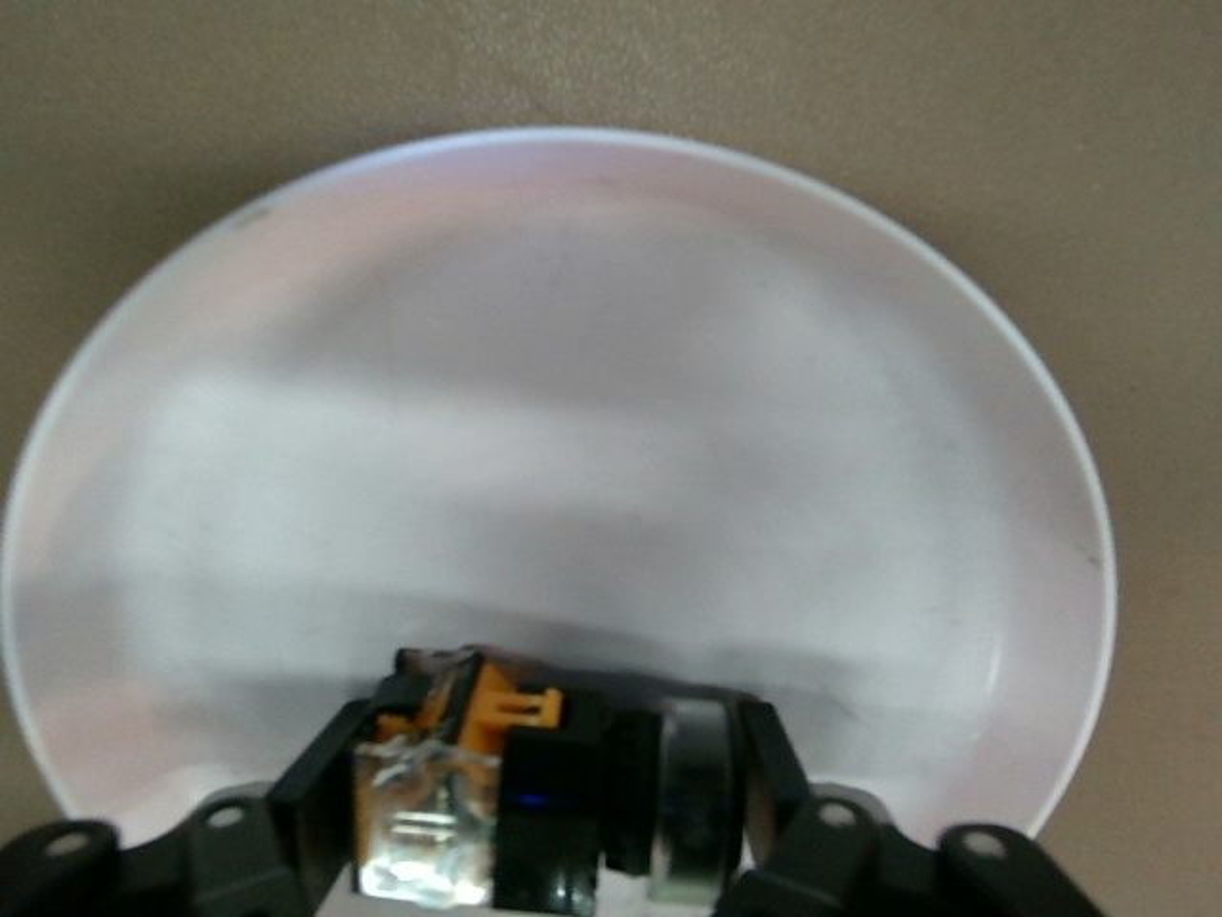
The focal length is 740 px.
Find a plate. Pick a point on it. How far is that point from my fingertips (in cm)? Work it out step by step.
Where the fingertips would meet: pixel (567, 730), depth: about 16.4 cm
Plate: pixel (617, 400), depth: about 12.5 cm
Ahead = object depth - fingertip depth = 12.5 - 16.4 = -3.9 cm
Right of the fingertips: about 1.1 cm
Down from the fingertips: about -7.0 cm
Straight-line distance = sqrt(ahead^2 + right^2 + down^2) = sqrt((-3.9)^2 + 1.1^2 + (-7.0)^2) = 8.1 cm
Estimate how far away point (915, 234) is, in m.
0.120
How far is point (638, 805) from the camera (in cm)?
12.3
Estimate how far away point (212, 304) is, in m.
0.107
